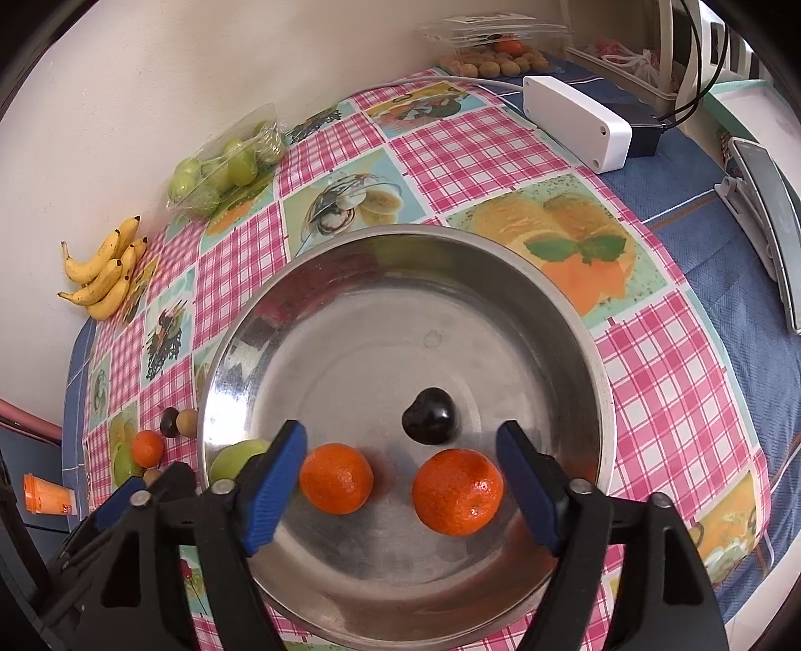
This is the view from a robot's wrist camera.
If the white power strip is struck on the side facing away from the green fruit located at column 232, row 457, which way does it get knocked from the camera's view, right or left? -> Left.
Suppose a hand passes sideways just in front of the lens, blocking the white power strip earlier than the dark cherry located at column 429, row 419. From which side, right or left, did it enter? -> Right.
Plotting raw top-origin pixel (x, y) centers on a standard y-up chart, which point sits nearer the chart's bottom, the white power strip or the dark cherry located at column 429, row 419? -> The white power strip.
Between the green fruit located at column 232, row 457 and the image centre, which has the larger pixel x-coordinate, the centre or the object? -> The centre.
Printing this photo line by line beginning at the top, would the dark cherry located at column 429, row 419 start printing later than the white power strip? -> Yes.
